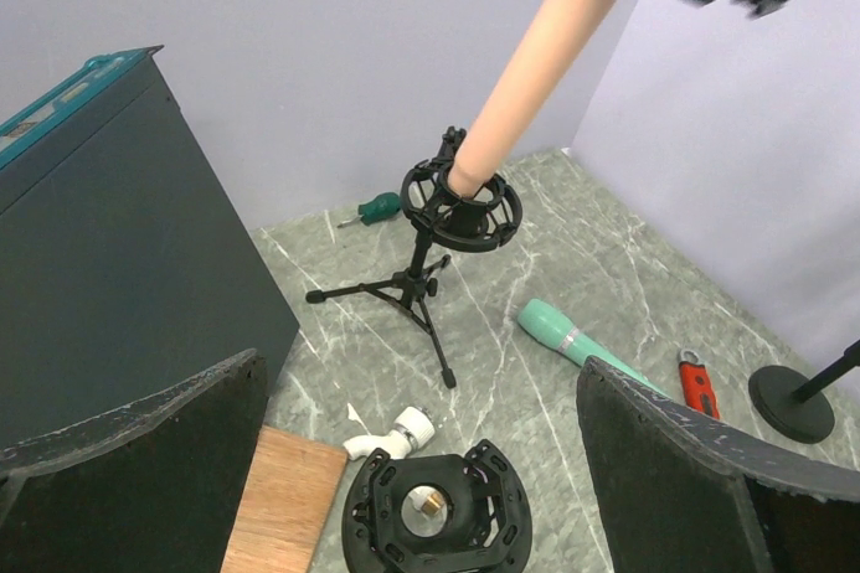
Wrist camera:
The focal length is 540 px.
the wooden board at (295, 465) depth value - 19.2 in
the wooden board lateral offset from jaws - left by 5.1 in
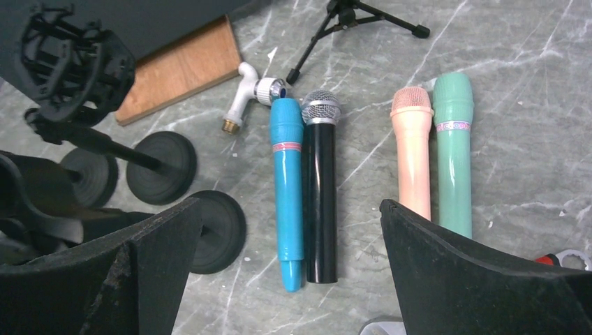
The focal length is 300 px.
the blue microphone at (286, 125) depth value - 14.8 in
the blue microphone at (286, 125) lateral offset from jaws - left by 0.5 in
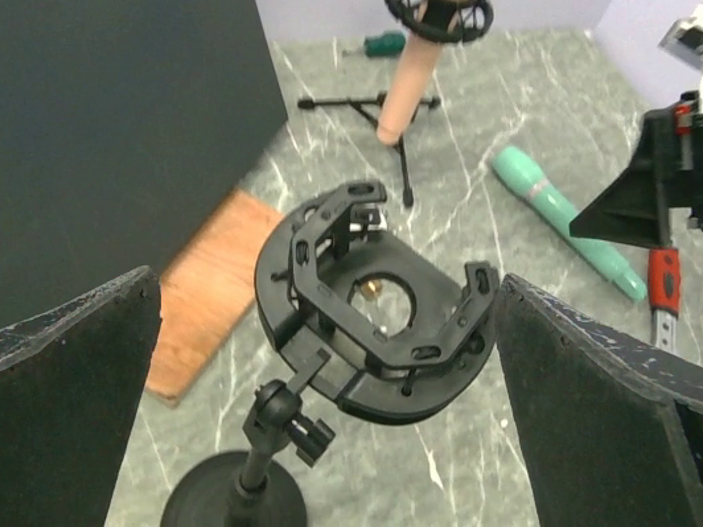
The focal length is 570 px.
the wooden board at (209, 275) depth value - 21.4 in
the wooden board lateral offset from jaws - left by 5.1 in
